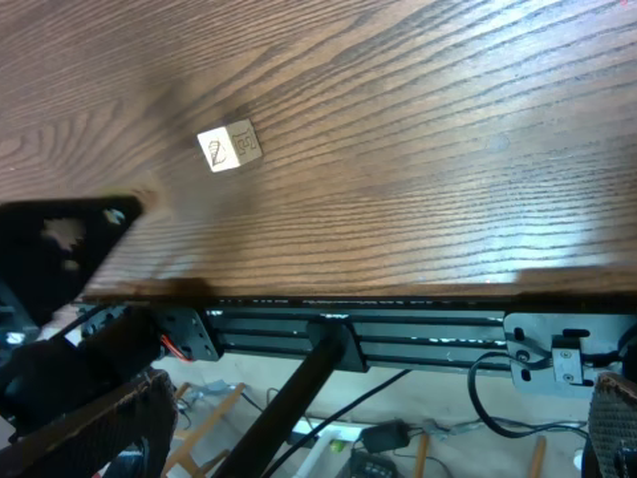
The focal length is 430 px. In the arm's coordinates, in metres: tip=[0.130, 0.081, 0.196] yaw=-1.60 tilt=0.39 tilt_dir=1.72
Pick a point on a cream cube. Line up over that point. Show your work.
Cream cube: pixel (228, 141)
Going straight down, the gripper lands at: (510, 144)
Error right in the image ≈ -0.197 m
Error up in the image ≈ -0.013 m
Image right, in the arm's axes = (cos(yaw), sin(yaw)) = (cos(-1.60), sin(-1.60)) = (-0.029, -1.000)
Image up, in the arm's axes = (-sin(yaw), cos(yaw)) = (1.000, -0.029)
Move = error right × image right + error up × image up = -0.197 × (-0.029, -1.000) + (-0.013) × (1.000, -0.029) = (-0.007, 0.197) m
Target = tip + move = (0.130, 0.081) + (-0.007, 0.197) = (0.123, 0.278) m
Distance to move = √((-0.007)² + 0.197²) = 0.197 m
Lined up before the move (within 0.02 m)? 0.197 ≥ 0.02, so no
